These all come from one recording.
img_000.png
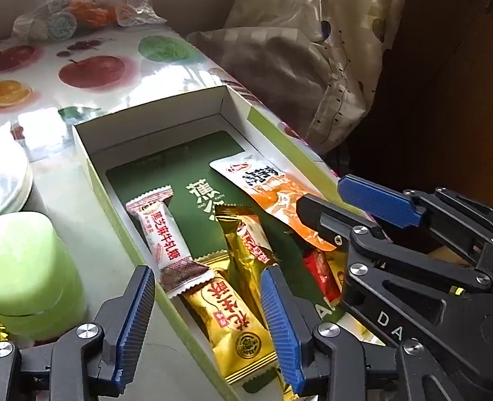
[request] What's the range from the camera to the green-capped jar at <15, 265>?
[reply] 9.5 centimeters
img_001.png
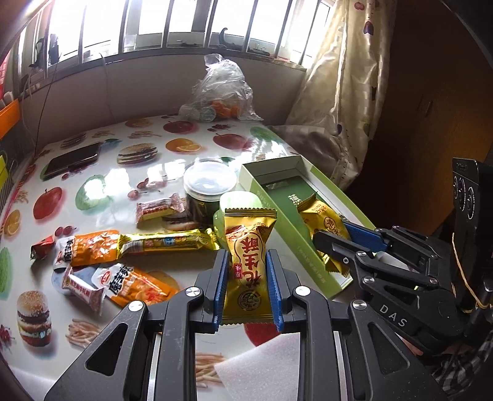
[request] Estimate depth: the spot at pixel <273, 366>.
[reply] 14.3 centimeters
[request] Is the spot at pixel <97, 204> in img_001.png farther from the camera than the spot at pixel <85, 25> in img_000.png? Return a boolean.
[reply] false
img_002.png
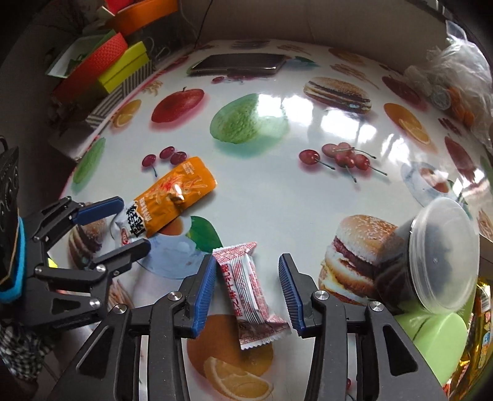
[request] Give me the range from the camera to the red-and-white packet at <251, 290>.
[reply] 10.9 centimeters
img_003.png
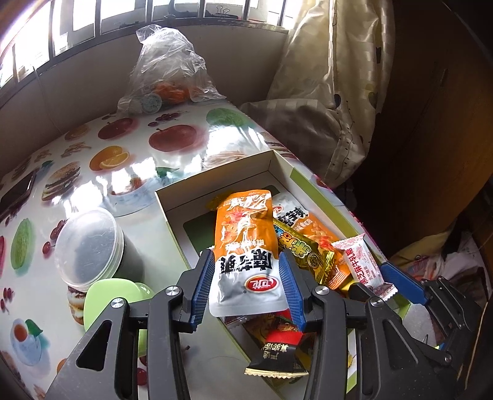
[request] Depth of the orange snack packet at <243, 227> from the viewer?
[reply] 15.3 centimeters
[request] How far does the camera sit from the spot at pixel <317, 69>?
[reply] 47.5 centimeters
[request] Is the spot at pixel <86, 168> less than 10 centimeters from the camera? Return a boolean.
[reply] false
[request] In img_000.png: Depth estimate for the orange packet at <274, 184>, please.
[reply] 22.3 centimeters
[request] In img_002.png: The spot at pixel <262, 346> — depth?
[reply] 10.8 centimeters
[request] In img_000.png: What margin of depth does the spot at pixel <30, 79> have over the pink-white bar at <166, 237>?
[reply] 9.3 centimeters
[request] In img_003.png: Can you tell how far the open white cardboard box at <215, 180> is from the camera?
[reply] 20.4 centimeters
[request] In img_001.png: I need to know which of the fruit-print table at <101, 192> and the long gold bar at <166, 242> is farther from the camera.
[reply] the fruit-print table
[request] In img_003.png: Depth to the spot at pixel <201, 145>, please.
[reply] 27.8 centimeters
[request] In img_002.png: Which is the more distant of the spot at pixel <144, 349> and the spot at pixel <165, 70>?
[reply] the spot at pixel <165, 70>
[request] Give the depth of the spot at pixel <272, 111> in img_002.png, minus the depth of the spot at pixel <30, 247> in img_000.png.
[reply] 9.1 centimeters
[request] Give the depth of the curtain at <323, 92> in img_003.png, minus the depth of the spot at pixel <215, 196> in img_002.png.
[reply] 32.1 centimeters
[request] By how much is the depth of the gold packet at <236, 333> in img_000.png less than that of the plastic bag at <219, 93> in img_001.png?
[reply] 30.6 centimeters
